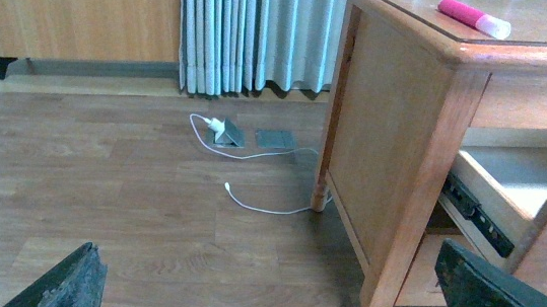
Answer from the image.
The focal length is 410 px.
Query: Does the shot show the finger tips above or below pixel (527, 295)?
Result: Above
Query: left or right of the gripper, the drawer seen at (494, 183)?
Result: Right
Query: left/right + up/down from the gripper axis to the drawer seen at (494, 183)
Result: Right 27.2 centimetres, down 14.7 centimetres
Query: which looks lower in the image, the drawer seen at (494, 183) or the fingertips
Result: The fingertips
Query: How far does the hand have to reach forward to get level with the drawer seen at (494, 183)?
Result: 28.0 centimetres
